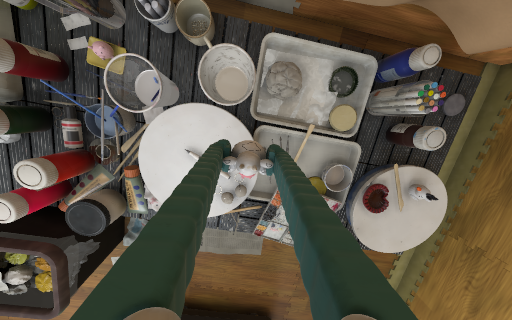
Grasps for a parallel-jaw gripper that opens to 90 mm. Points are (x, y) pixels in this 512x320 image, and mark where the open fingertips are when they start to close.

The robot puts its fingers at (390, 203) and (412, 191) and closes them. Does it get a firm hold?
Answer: No

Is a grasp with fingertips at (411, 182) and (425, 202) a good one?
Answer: Yes

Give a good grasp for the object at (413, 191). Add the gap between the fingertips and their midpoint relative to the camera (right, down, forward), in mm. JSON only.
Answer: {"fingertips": [[409, 199], [432, 187]], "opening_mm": 61, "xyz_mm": [417, 85, 461]}

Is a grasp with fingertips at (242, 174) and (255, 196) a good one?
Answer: No

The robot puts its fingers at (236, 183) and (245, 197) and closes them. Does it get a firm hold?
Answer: Yes

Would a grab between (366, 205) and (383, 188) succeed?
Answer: No

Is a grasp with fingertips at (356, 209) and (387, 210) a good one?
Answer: No

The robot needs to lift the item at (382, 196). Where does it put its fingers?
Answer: [[363, 210], [386, 183]]

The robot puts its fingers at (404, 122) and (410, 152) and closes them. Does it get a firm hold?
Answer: No

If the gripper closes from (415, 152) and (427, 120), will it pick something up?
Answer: Yes

